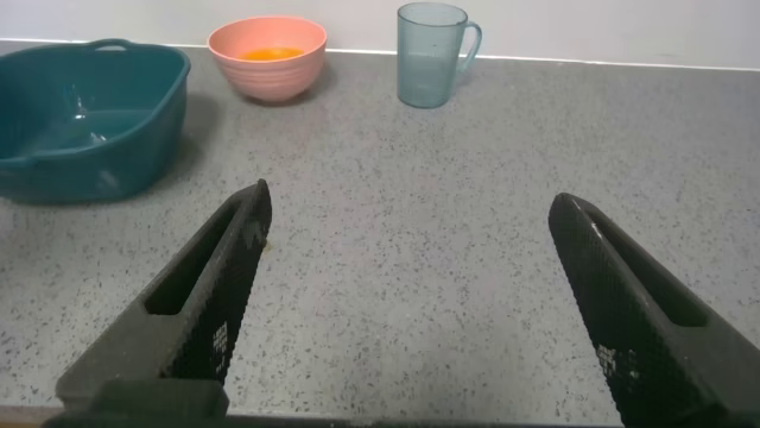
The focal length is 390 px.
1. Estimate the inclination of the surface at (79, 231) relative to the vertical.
Approximately 90 degrees.
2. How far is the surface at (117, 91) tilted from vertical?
Approximately 23 degrees.
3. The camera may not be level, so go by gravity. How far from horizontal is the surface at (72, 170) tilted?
Approximately 68 degrees.
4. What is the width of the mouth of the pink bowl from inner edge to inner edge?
Approximately 14.2 centimetres.
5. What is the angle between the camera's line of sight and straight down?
Approximately 45 degrees.
